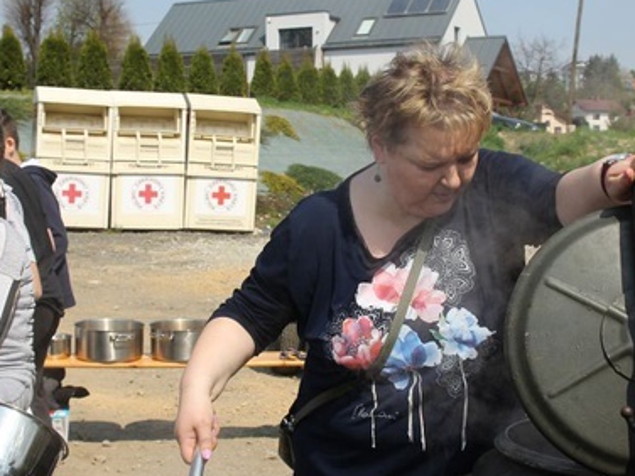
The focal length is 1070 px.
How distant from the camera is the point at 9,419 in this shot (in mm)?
2455

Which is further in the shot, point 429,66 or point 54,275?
point 54,275

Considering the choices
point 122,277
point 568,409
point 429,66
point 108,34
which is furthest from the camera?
point 108,34

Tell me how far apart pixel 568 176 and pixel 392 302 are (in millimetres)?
471

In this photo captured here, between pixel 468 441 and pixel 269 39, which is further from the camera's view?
pixel 269 39

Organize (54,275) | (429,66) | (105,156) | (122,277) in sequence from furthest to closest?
(105,156) → (122,277) → (54,275) → (429,66)

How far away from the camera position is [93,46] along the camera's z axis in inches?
1049

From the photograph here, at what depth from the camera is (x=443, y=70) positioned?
236 centimetres

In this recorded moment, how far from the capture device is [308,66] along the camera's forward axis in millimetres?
33672

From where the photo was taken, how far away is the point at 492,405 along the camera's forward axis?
2.44m

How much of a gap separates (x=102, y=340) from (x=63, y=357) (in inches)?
11.8

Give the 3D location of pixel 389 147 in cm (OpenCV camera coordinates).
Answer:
(16, -20, 239)

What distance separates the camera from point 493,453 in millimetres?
2235

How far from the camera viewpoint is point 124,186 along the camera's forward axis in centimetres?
1741

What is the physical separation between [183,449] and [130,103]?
15.3 m

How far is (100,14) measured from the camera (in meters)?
51.5

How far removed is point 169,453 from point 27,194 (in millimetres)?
2734

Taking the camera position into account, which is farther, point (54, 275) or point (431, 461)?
point (54, 275)

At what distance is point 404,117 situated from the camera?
233 cm

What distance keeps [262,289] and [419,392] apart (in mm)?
478

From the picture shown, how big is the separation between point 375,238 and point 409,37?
49.1 meters

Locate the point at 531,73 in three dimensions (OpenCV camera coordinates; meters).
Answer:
(11.39, -8.78, 57.30)

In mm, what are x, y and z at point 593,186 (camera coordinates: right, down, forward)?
(568, -106, 2207)
